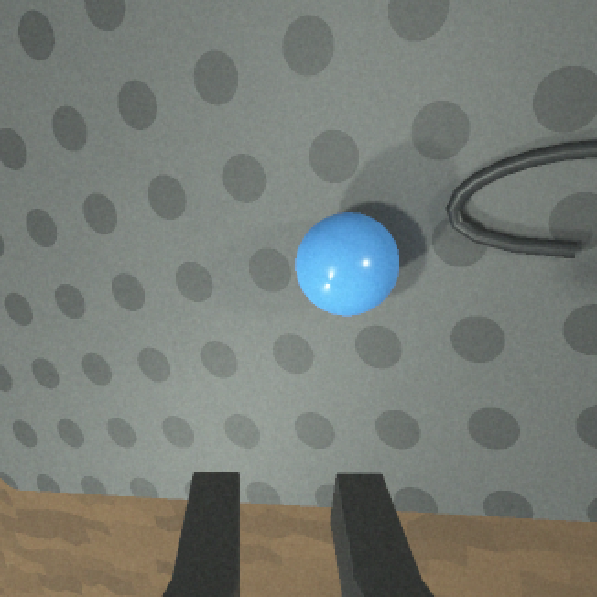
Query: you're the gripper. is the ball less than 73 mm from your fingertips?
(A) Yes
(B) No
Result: B
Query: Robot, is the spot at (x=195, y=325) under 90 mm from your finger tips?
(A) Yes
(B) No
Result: B
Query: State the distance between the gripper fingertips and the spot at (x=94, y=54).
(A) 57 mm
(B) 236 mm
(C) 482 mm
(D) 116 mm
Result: B
